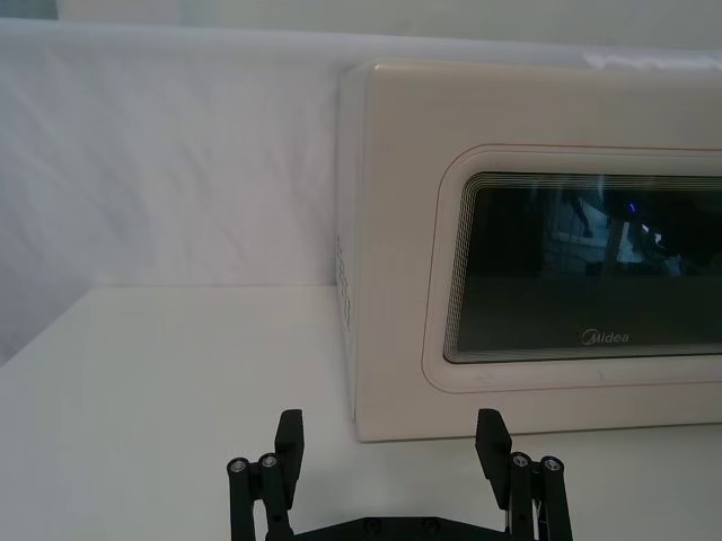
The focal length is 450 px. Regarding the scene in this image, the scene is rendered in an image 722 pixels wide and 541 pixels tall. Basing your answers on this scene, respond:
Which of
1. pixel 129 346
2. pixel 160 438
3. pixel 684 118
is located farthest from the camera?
pixel 129 346

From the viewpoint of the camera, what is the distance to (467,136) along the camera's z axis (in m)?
0.220

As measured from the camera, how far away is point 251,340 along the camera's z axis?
0.453 m

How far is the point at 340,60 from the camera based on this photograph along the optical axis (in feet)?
1.566

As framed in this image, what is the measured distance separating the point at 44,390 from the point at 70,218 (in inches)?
9.01

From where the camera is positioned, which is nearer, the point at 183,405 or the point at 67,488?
the point at 67,488

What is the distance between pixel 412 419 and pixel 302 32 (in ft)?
1.340

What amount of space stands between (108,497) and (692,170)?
1.315 ft

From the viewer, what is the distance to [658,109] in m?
0.229

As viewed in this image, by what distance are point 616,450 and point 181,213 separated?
1.596ft

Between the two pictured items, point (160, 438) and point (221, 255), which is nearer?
point (160, 438)

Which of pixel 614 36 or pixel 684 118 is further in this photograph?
pixel 614 36

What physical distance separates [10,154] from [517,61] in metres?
0.560

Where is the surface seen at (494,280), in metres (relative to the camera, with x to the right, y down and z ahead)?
(0.075, 0.006, 0.261)

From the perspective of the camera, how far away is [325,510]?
274 mm

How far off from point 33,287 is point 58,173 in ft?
0.496

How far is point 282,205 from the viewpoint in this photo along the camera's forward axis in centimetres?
53.4

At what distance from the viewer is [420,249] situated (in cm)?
23.8

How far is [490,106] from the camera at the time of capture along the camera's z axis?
0.709ft

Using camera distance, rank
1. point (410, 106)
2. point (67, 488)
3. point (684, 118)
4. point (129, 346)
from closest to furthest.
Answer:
point (410, 106), point (684, 118), point (67, 488), point (129, 346)

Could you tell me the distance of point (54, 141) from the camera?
18.76 inches

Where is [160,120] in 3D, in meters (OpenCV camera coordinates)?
(-0.221, -0.163, 0.480)

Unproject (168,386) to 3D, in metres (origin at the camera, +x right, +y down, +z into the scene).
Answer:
(-0.168, 0.099, 0.380)
